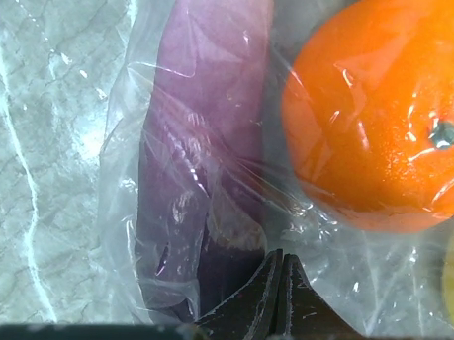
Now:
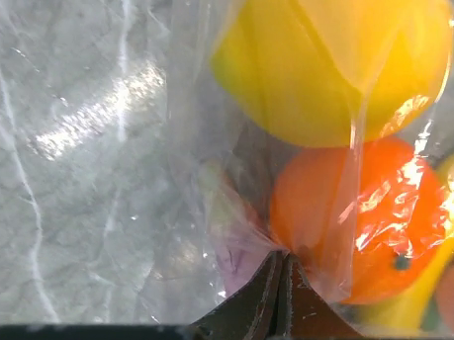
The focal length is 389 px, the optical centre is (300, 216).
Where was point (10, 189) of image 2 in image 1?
[2, 160]
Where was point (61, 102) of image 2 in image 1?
[61, 58]
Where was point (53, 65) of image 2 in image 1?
[52, 14]
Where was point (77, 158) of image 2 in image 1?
[78, 126]
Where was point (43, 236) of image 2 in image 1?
[38, 217]
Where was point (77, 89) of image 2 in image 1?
[79, 43]
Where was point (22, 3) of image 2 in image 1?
out of view
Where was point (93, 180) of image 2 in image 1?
[96, 153]
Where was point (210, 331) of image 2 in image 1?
on the gripper
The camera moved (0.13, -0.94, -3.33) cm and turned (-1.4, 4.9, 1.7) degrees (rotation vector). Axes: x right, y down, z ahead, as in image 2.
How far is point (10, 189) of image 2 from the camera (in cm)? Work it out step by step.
Match in image 1: (2, 160)
Lens distortion: small
Corrected for the turn = (2, 160) rotated by (1.4, -4.9, -1.7) degrees = (-58, 156)
Parallax in x = -58 - 10 = -68 px
Pixels from centre = -58 - 300 = -358 px
Depth = (focal length * move right - pixels from centre * move ahead) / parallax = (389 * 0.13 - (-358) * (-3.33)) / (-68) = (50.57 - 1192.14) / (-68) = -1141.57 / (-68) = 16.8 cm
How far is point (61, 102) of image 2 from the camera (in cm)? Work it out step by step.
Match in image 1: (61, 58)
Lens distortion: small
Corrected for the turn = (61, 58) rotated by (1.4, -4.9, -1.7) degrees = (4, 45)
Parallax in x = 4 - 61 = -57 px
Pixels from centre = 4 - 300 = -296 px
Depth = (focal length * move right - pixels from centre * move ahead) / parallax = (389 * 0.13 - (-296) * (-3.33)) / (-57) = (50.57 - 985.68) / (-57) = -935.11 / (-57) = 16.4 cm
